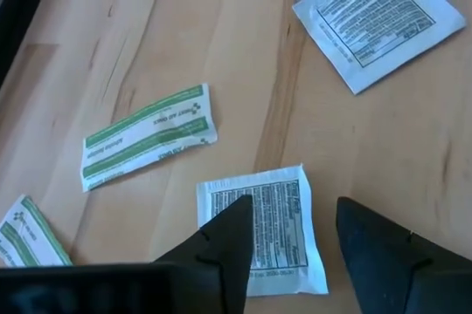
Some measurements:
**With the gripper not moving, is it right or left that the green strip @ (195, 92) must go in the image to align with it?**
right

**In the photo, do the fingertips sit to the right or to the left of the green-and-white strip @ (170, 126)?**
right

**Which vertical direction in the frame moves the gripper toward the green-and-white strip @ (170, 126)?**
up

